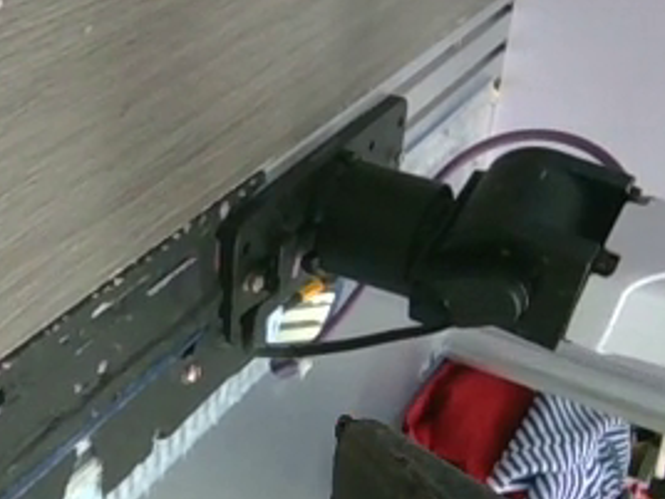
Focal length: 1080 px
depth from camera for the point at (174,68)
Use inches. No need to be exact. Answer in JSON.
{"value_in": 17}
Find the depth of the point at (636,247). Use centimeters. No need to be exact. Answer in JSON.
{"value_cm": 51}
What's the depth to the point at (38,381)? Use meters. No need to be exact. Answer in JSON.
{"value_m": 0.40}
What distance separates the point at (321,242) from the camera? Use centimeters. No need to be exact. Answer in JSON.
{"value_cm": 57}
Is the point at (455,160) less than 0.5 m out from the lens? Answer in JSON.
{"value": false}
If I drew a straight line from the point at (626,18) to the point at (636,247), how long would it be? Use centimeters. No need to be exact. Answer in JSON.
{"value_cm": 33}
